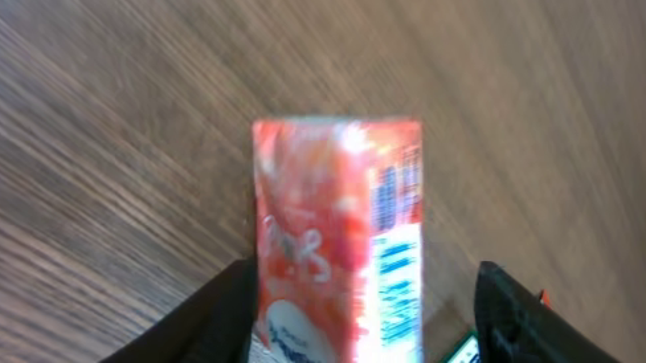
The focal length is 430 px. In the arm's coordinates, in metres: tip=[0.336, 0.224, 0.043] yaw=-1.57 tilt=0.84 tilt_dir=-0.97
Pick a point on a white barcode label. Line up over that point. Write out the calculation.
White barcode label: at (397, 245)
Going straight down, the gripper lands at: (353, 276)
Error right in the picture: about 0.010 m
Error up in the picture: about 0.006 m
Picture right, in the arm's axes = (cos(yaw), sin(yaw)) = (cos(-1.57), sin(-1.57)) = (0.001, -1.000)
Picture up, in the arm's axes = (-sin(yaw), cos(yaw)) = (1.000, 0.001)
Move = error right * picture right + error up * picture up = 0.010 * (0.001, -1.000) + 0.006 * (1.000, 0.001) = (0.006, -0.010) m
New position = tip + move = (0.336, 0.224) + (0.006, -0.010) = (0.342, 0.214) m
Length of the move = sqrt(0.006^2 + (-0.010)^2) = 0.012 m
Lined up before moving (within 0.02 m)? 0.012 < 0.02, so yes
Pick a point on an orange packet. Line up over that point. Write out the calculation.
Orange packet: at (338, 166)
Going straight down, the gripper lands at: (353, 276)
Error right in the picture: about -0.003 m
Error up in the picture: about 0.025 m
Picture right, in the arm's axes = (cos(yaw), sin(yaw)) = (cos(-1.57), sin(-1.57)) = (0.001, -1.000)
Picture up, in the arm's axes = (-sin(yaw), cos(yaw)) = (1.000, 0.001)
Move = error right * picture right + error up * picture up = -0.003 * (0.001, -1.000) + 0.025 * (1.000, 0.001) = (0.025, 0.003) m
New position = tip + move = (0.336, 0.224) + (0.025, 0.003) = (0.361, 0.227) m
Length of the move = sqrt(0.025^2 + 0.003^2) = 0.025 m
Lined up before moving (within 0.02 m)? 0.025 >= 0.02, so no
